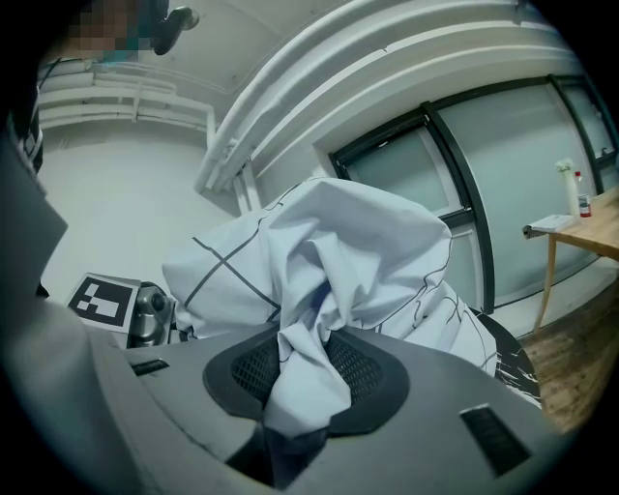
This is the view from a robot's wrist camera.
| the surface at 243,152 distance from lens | 98.2 centimetres |
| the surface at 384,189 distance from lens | 103.9 centimetres |
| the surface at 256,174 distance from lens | 137.8 centimetres |
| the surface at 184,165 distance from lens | 111.3 centimetres |
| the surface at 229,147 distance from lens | 108.6 centimetres |
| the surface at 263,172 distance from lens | 131.1 centimetres |
